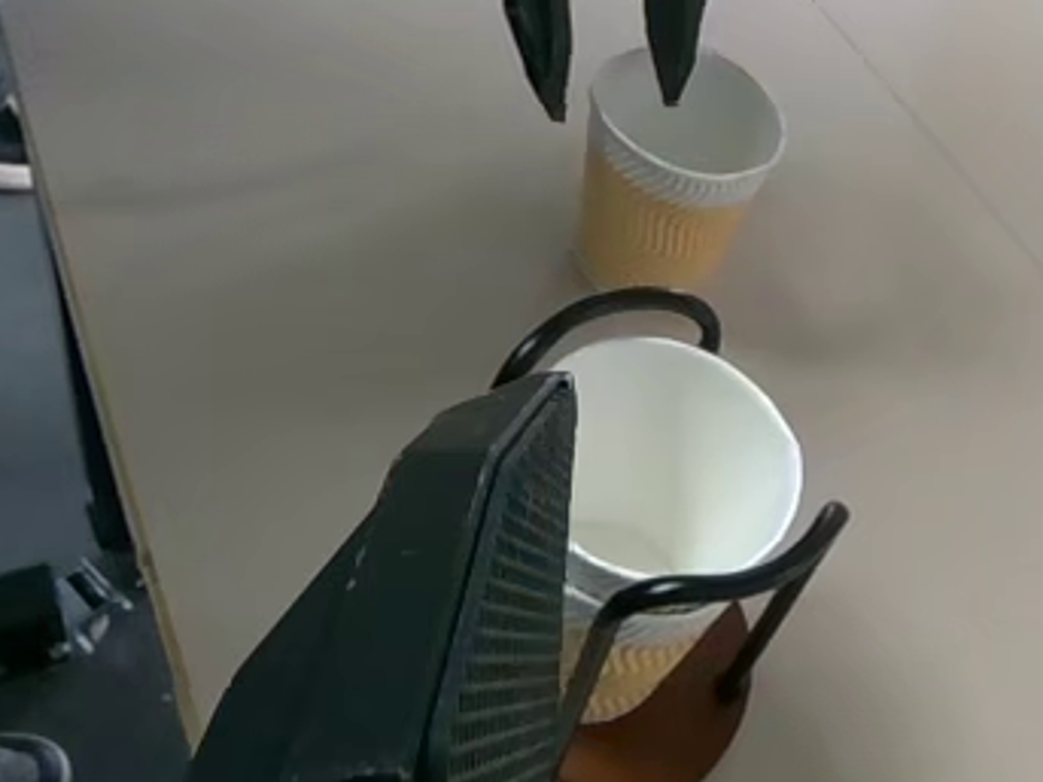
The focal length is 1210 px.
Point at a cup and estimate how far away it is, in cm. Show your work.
Position in the image: (673, 174)
Endpoints: (587, 163), (762, 180)
Apparent size = √((762 - 587)² + (180 - 163)²) = 176 px
Physical size ≈ 6.5 cm
Depth = focal length · physical size / apparent size = 1210 · 6.5 / 176 = 44.7 cm
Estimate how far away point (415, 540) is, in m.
0.074
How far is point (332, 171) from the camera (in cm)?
48.1
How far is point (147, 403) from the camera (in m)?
0.388
